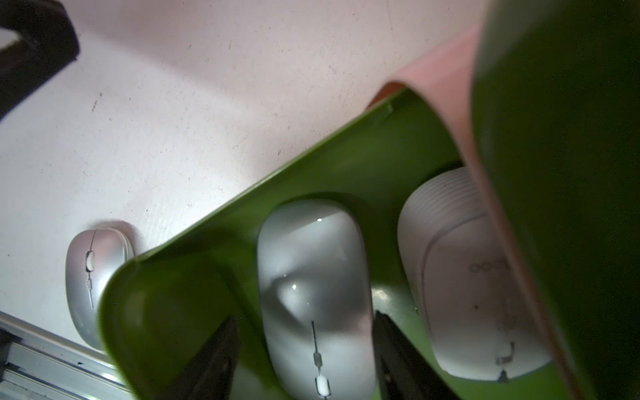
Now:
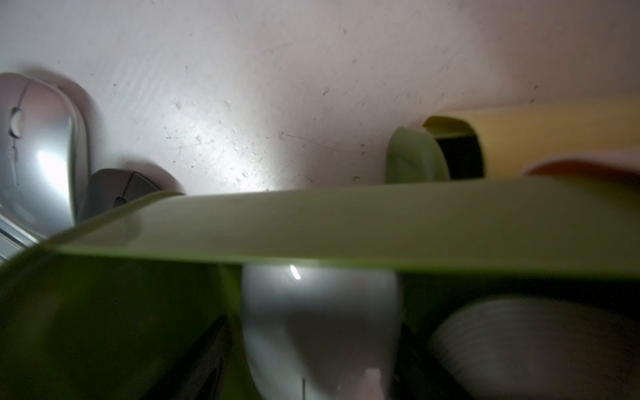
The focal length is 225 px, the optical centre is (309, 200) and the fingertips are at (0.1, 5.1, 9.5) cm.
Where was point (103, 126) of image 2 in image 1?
[143, 241]
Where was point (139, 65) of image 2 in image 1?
[159, 191]
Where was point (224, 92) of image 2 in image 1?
[216, 182]
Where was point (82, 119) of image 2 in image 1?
[129, 242]
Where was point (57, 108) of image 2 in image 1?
[114, 241]
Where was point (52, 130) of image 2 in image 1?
[113, 257]
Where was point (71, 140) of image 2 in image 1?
[125, 259]
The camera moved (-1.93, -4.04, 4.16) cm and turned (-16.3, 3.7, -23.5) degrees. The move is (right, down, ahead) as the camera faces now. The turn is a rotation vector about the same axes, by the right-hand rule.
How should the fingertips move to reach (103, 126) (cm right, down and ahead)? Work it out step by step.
Match in image 1: (143, 241)
Lens distortion: small, but non-square pixels can throw off triangulation
Depth ≈ 14.8 cm
Right of the camera ≈ -13.6 cm
Down from the camera ≈ -4.5 cm
Offset = (right, down, depth) - fingertips = (-13.6, -4.5, 14.8) - (0.1, 5.1, 9.5) = (-13.7, -9.6, 5.3) cm
Between the fingers? no
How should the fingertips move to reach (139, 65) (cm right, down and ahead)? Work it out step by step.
Match in image 1: (159, 191)
Lens distortion: small
With the camera's turn undone = (159, 191) rotated by (16.3, -3.7, 23.5) degrees = (154, 51)
Disparity in x = 154 - 139 = 15 px
Pixels from centre = 154 - 309 = -155 px
Depth = (focal length × move right - pixels from centre × move ahead) / disparity = (225 × (-1.93) - (-155) × 4.16) / 15 = (-434.25 - (-644.8)) / 15 = 210.55 / 15 = 14.0 cm
Right of the camera ≈ -10.6 cm
Down from the camera ≈ -7.8 cm
Offset = (right, down, depth) - fingertips = (-10.6, -7.8, 14.0) - (0.1, 5.1, 9.5) = (-10.7, -12.9, 4.5) cm
Between the fingers? no
